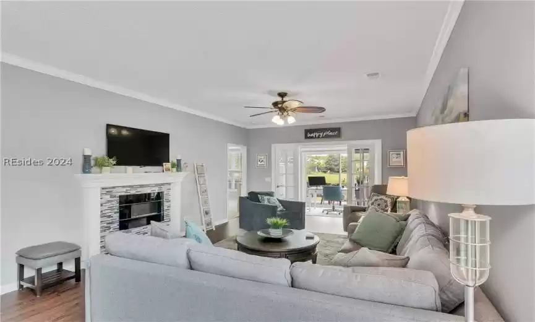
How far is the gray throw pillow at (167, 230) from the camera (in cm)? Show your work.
Edge pixels: (150, 229), (183, 235)
True size ≈ 29.5 cm
Size in the image = √((183 - 150)² + (235 - 229)²) = 34 px
Focal length ≈ 300 px
Distance = focal length · true size / size in the image = 300 · 29.5 / 34 = 260.3 cm
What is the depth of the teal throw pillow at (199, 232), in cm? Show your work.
Edge pixels: (184, 220), (212, 244)
True size ≈ 33.6 cm
Size in the image = √((212 - 184)² + (244 - 220)²) = 37 px
Distance = focal length · true size / size in the image = 300 · 33.6 / 37 = 272.4 cm
